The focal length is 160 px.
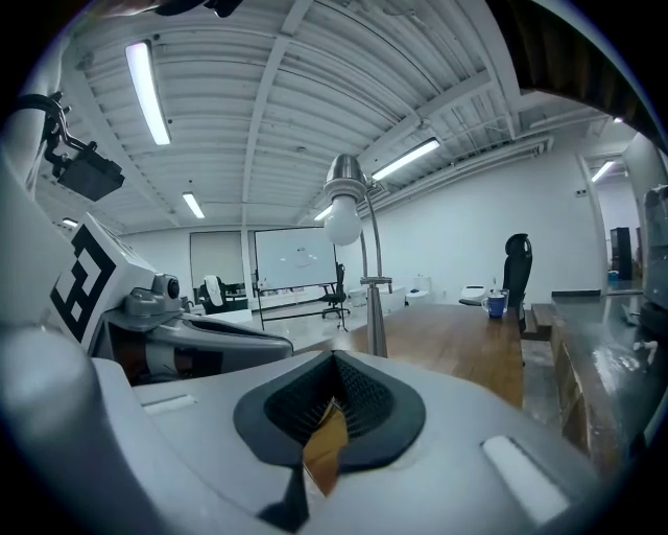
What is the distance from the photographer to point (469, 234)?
2.25 meters

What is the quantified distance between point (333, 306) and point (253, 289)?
94.64 inches

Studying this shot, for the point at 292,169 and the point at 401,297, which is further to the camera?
the point at 401,297

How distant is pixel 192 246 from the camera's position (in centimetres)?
349.8

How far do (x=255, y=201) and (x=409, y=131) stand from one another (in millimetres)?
3320

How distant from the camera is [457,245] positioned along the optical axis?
2446 millimetres

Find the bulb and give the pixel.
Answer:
(341,223)

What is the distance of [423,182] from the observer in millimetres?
2553

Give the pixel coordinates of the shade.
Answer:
[344, 170]

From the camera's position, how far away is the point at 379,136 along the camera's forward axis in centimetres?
182.9

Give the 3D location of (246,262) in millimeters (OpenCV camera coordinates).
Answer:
(-2425, -182, 4037)

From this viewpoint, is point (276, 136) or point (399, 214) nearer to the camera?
point (276, 136)

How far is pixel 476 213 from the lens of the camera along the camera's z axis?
2098 mm

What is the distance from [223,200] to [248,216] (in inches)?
39.78

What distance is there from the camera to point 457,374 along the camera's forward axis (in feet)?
0.92

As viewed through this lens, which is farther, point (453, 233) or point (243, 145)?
point (453, 233)

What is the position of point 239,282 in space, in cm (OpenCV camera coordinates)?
(-262.9, 36.7, 398.0)

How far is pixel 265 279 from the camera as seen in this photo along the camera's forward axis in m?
2.06

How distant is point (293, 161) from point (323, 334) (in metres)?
2.85
